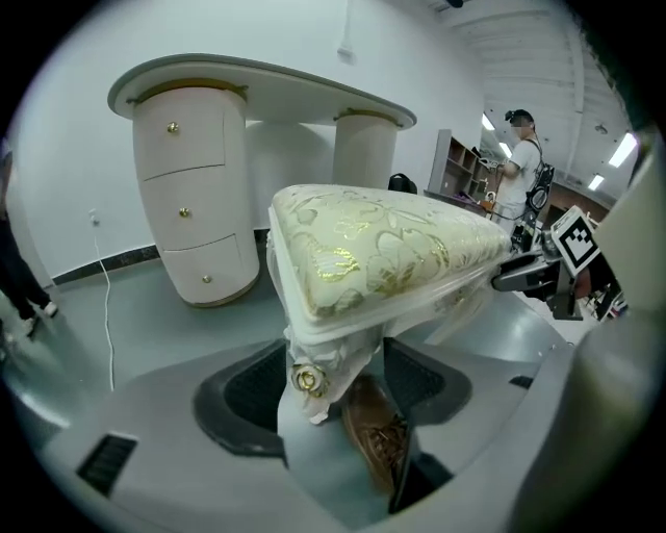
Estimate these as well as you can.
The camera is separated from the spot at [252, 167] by 547 millimeters.
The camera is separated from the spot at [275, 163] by 567 millimeters.
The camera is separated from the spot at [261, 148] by 512 millimeters.
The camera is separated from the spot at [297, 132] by 529 millimeters.
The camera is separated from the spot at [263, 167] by 557 millimeters.
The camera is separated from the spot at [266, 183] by 597 millimeters.
